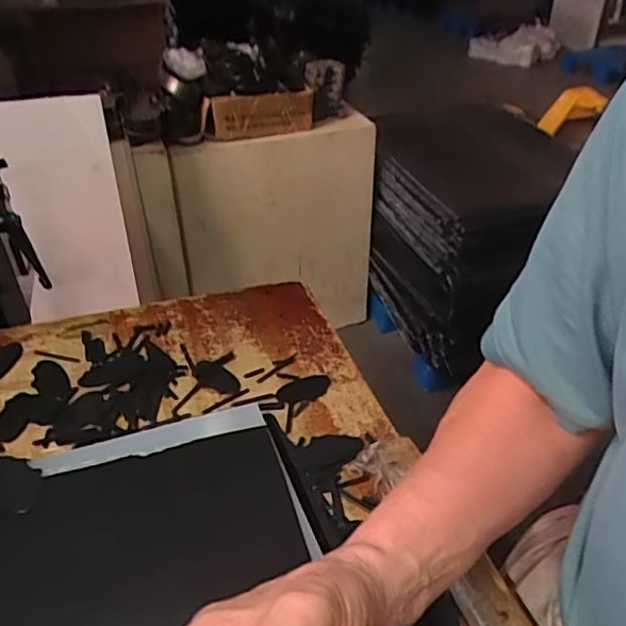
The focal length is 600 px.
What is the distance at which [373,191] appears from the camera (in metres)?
1.803

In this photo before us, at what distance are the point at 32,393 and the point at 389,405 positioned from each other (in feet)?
4.702

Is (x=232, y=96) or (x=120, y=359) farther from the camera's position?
(x=232, y=96)

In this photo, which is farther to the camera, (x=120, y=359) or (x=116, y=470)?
(x=120, y=359)

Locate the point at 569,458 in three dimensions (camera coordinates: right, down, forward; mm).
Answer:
(164, 93, 383)

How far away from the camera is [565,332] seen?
0.345 m

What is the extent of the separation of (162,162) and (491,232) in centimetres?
83.4

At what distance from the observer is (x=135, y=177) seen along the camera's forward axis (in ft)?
4.910

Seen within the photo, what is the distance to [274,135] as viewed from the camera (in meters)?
1.553

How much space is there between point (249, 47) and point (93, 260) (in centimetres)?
66.7

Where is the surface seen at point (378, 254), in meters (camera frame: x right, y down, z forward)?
(0.201, -0.178, 1.834)

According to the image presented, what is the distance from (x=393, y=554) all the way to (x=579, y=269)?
17.8 cm

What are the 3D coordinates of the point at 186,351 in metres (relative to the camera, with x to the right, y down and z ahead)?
(-0.130, 0.040, 0.616)

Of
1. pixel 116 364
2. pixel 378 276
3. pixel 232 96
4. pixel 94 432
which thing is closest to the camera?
pixel 94 432

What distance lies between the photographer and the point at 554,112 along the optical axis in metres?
2.465

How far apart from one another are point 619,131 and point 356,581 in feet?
0.783

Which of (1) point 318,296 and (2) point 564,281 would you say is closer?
(2) point 564,281

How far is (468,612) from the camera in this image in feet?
1.262

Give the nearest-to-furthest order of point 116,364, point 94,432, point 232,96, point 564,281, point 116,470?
point 564,281, point 116,470, point 94,432, point 116,364, point 232,96

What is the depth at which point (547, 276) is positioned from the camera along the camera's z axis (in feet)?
1.147

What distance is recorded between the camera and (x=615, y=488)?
301mm

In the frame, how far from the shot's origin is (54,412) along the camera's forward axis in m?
0.545

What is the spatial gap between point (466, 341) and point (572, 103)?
145.4 cm
